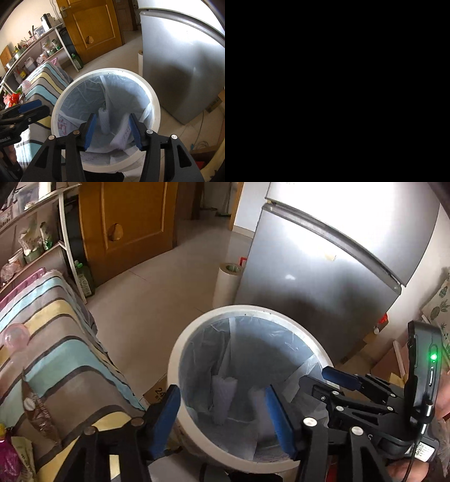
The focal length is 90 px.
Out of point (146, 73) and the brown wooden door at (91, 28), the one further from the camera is the brown wooden door at (91, 28).
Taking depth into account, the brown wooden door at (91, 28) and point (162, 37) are 103.8 centimetres apart.
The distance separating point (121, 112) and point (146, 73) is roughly 36.7 centimetres.
